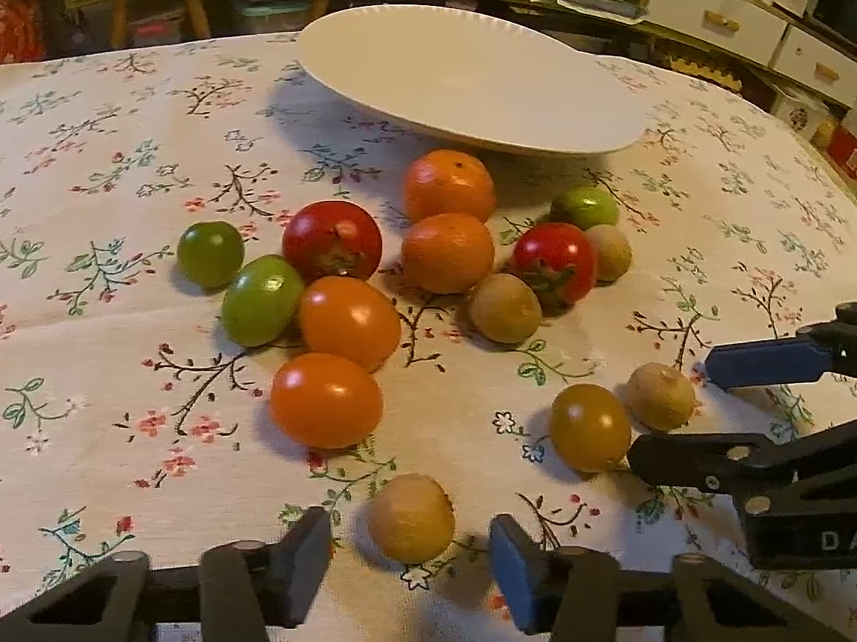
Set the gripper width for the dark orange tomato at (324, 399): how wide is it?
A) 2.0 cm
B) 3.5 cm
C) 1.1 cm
B)

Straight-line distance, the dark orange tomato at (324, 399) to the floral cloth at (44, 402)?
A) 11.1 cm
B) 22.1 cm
A)

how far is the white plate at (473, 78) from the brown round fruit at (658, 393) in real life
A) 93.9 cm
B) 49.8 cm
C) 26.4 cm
C)

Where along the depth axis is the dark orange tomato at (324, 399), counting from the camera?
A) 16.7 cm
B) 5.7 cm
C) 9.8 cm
A)

